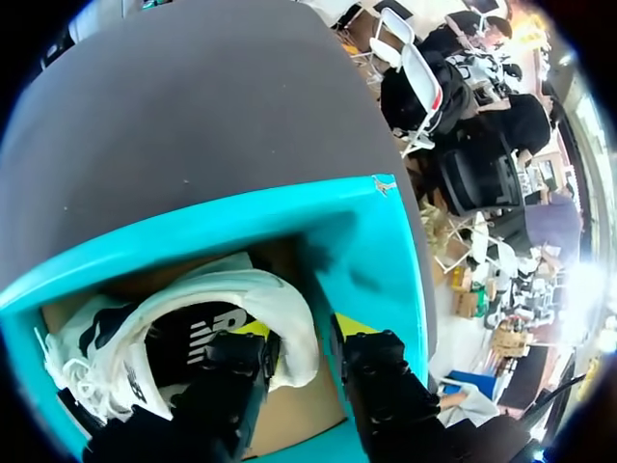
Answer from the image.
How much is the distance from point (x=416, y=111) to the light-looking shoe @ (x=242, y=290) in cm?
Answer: Roughly 98 centimeters.
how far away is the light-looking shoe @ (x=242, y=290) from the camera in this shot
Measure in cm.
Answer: Roughly 9 centimeters.
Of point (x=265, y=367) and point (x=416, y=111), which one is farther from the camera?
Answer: Point (x=416, y=111).
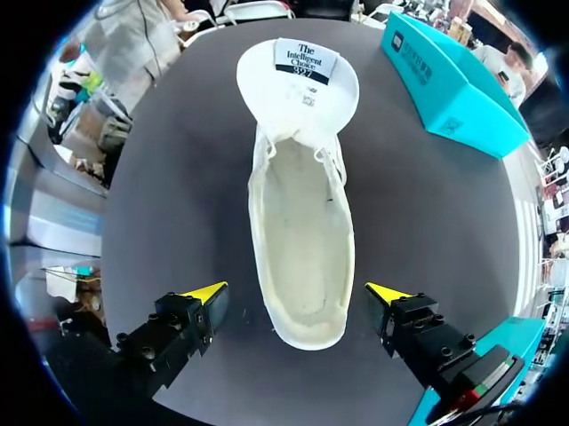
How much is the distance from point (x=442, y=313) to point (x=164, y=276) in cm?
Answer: Roughly 42 centimeters.
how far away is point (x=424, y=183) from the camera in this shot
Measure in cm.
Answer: Roughly 24 centimeters.
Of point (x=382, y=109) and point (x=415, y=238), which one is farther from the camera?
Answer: Point (x=382, y=109).
